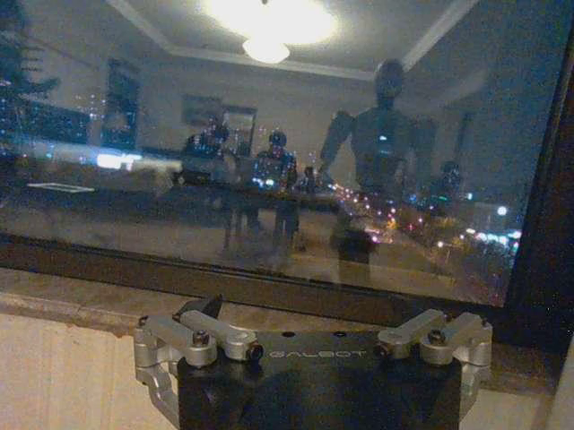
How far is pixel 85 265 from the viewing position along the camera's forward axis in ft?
2.321

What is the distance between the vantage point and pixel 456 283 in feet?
2.364

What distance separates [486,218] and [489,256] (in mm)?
78

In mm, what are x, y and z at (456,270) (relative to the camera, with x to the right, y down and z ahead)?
(341, 103, 717)

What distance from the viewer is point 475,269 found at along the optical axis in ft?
2.338

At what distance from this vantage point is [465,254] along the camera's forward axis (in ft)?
2.364

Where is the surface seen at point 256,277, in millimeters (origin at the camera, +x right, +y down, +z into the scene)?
(-61, 113, 696)

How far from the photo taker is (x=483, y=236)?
700 millimetres

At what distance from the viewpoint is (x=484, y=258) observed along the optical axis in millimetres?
712

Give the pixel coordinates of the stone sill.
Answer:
(81, 305)

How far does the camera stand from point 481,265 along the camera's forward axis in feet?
2.328

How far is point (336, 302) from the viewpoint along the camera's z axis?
0.666 meters
